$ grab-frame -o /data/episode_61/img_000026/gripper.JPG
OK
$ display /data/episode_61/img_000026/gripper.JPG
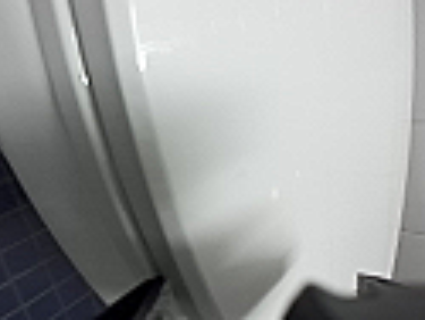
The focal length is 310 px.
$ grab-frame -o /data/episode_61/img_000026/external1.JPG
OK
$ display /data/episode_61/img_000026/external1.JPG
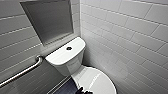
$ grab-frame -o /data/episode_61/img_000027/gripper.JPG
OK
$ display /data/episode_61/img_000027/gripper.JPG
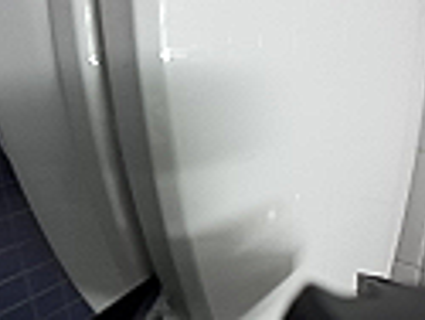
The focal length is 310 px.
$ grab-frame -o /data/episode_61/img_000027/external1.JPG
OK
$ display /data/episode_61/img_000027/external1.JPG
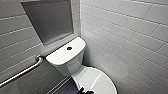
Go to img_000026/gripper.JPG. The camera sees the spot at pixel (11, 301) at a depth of 47.9cm.
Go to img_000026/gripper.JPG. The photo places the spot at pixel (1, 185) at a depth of 46.6cm.
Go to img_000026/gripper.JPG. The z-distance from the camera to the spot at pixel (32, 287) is 50.1cm.
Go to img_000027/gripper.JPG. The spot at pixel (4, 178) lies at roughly 46.7cm from the camera.
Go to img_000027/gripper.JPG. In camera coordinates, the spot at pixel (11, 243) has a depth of 48.2cm.
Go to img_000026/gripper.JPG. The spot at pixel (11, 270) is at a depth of 47.8cm.
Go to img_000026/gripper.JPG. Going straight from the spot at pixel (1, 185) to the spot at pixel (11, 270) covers 13.9cm.
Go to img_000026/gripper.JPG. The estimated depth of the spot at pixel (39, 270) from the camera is 50.8cm.
